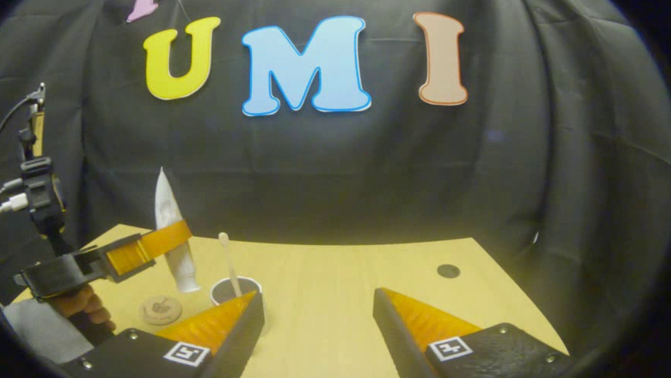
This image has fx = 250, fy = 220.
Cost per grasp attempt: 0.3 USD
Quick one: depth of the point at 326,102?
Close to 59.8cm.
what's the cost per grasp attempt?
0.3 USD
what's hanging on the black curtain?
Big colorful letters are hanging on the black curtain.
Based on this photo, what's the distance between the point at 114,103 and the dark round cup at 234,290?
About 96.0cm.
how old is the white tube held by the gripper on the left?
Can't tell the tube's age from the photo.
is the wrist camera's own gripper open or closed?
open
